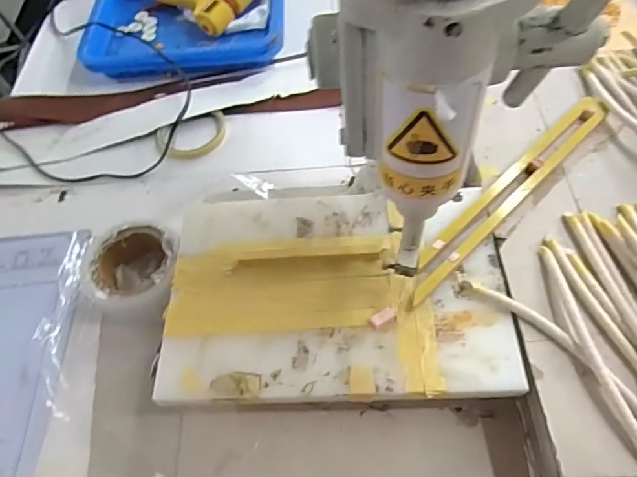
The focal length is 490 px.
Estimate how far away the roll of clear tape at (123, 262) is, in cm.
51.3
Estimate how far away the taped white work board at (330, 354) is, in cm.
44.4
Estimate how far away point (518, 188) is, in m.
0.472
